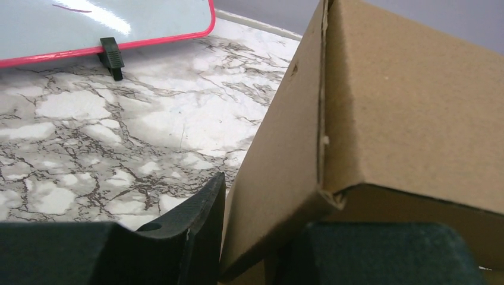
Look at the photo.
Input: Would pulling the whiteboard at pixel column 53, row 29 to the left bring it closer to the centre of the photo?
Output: No.
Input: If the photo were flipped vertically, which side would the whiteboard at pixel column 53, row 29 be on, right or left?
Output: Left.
